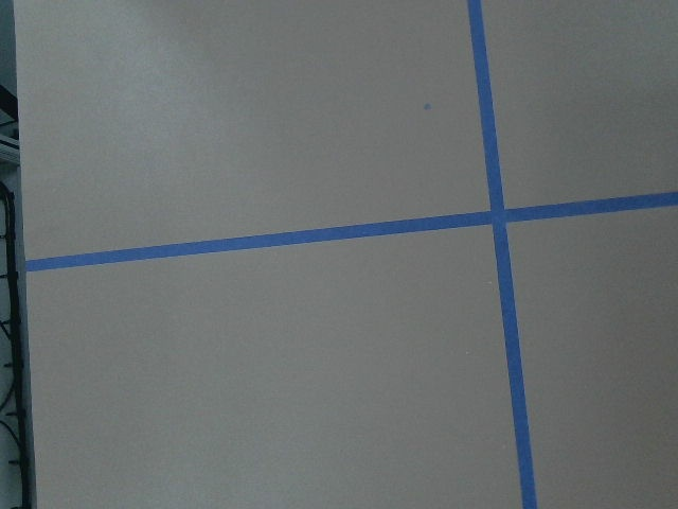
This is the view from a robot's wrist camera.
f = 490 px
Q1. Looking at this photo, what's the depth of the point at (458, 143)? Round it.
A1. 0.38 m or so.

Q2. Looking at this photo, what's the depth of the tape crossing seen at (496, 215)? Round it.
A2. 0.37 m or so.

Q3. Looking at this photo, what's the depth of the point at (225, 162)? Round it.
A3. 0.40 m or so.

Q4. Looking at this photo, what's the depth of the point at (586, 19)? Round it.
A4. 0.37 m or so.

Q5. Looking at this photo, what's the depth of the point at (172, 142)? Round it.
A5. 0.41 m or so.

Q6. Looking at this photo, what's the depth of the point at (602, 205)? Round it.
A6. 0.36 m or so.

